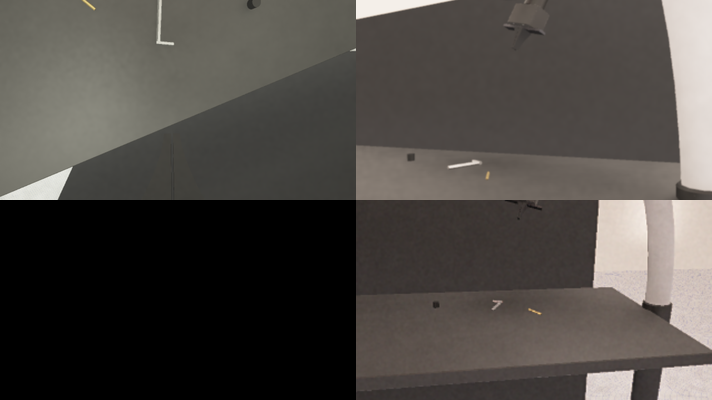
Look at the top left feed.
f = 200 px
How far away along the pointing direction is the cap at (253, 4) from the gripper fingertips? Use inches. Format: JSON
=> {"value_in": 13.3}
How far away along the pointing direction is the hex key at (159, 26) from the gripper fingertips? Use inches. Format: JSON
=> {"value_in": 11.3}
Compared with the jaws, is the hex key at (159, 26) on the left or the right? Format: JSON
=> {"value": "left"}
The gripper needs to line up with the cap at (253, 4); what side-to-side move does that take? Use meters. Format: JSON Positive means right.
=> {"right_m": 0.160}
